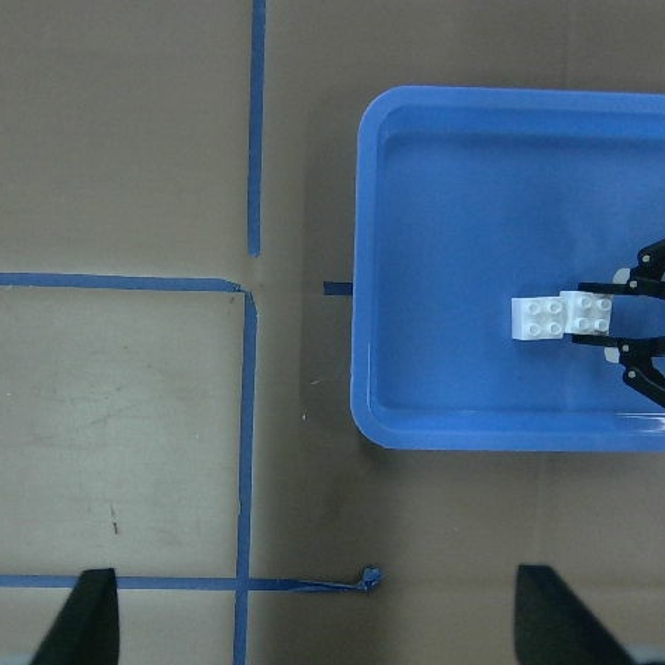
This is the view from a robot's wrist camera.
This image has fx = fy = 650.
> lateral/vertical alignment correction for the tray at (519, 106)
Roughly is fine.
17 centimeters to the right, then 19 centimeters up
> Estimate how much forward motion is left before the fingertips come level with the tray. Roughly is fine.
34 centimeters
